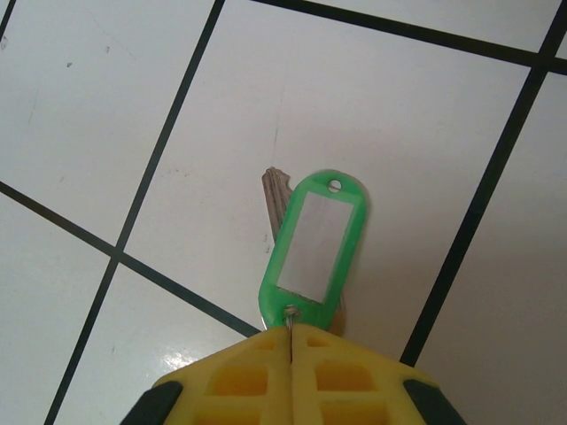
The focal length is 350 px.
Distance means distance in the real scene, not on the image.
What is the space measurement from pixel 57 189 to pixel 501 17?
6.24 inches

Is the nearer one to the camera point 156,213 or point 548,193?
point 548,193

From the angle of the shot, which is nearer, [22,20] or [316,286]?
[316,286]

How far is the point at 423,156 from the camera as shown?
0.096 m

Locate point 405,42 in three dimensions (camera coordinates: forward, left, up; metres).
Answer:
(0.100, -0.035, 0.050)

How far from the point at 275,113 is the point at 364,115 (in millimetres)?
28

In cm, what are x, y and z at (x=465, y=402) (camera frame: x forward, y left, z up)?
(8.8, -4.6, -4.7)

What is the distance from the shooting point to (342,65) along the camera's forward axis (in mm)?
105

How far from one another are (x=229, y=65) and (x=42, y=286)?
4.28 inches

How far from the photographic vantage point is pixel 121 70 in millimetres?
130

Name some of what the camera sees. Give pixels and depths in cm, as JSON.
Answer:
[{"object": "green-tagged key", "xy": [314, 239], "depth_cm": 10.3}]

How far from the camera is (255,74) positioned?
0.372ft

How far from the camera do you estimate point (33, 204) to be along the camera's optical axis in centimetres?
13.8

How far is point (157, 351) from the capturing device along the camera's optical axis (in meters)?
0.116

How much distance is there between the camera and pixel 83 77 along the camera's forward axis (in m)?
0.136

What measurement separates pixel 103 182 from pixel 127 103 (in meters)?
0.031

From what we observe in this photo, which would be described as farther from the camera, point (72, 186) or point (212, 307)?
point (72, 186)

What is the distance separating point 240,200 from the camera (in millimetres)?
111
